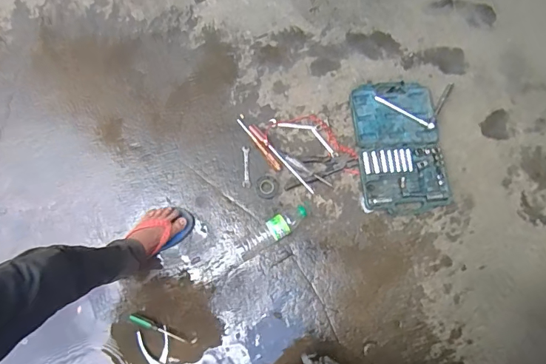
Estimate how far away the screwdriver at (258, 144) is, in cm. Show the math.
Opposite edges: (241, 117), (280, 170)
Actual span across the line of sight ≈ 18.8 cm
Span in pixels = √((280 − 241)² + (170 − 117)²) = 66 px
Focal length ≈ 430 px
Depth = focal length × actual span / span in pixels = 430 × 18.8 / 66 = 122.5 cm
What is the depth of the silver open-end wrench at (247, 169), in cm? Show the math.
Opposite edges: (245, 146), (247, 188)
Actual span across the line of sight ≈ 12.2 cm
Span in pixels = √((247 − 245)² + (188 − 146)²) = 42 px
Depth = focal length × actual span / span in pixels = 430 × 12.2 / 42 = 124.9 cm
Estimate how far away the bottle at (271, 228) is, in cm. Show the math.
Opposite edges: (241, 254), (306, 208)
Actual span across the line of sight ≈ 22.1 cm
Span in pixels = √((306 − 241)² + (254 − 208)²) = 80 px
Depth = focal length × actual span / span in pixels = 430 × 22.1 / 80 = 118.8 cm
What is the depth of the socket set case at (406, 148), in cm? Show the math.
Opposite edges: (389, 82), (406, 211)
Actual span across the line of sight ≈ 36.6 cm
Span in pixels = √((406 − 389)² + (211 − 82)²) = 130 px
Depth = focal length × actual span / span in pixels = 430 × 36.6 / 130 = 121.1 cm
